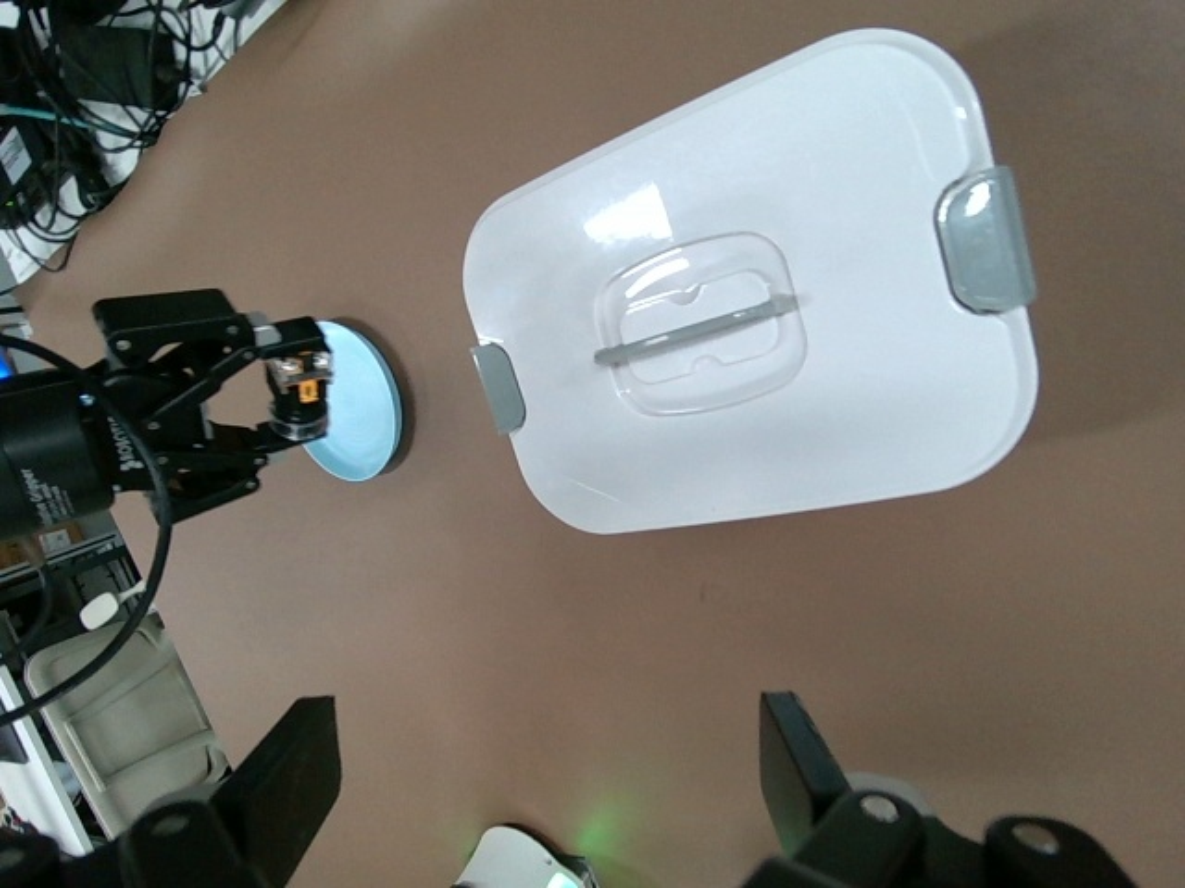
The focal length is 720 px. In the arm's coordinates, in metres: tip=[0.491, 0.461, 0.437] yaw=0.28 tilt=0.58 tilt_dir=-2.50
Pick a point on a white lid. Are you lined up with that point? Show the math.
White lid: pixel (726, 333)
Where the gripper would land: (845, 413)
Error right in the image ≈ -0.071 m
Error up in the image ≈ 0.039 m
Image right, in the arm's axes = (cos(yaw), sin(yaw)) = (cos(0.28), sin(0.28)) = (0.961, 0.276)
Image up, in the arm's axes = (-sin(yaw), cos(yaw)) = (-0.276, 0.961)
Move = error right * image right + error up * image up = -0.071 * (0.961, 0.276) + 0.039 * (-0.276, 0.961) = (-0.079, 0.018) m
New position = tip + move = (0.491, 0.461) + (-0.079, 0.018) = (0.412, 0.479) m
Length of the move = sqrt((-0.079)^2 + 0.018^2) = 0.081 m
Lined up (within 0.02 m)? 0.081 >= 0.02, so no
